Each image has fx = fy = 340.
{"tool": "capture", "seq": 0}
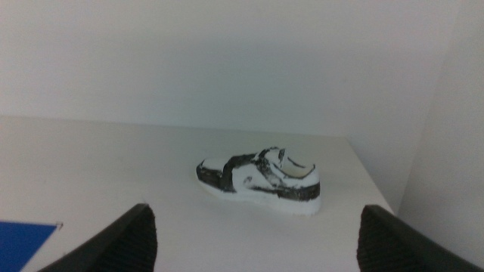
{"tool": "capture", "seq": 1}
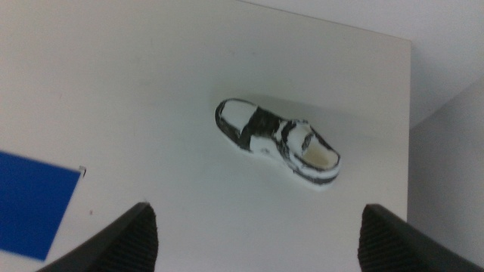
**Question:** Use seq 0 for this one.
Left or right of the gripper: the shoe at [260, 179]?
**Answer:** Right, I think.

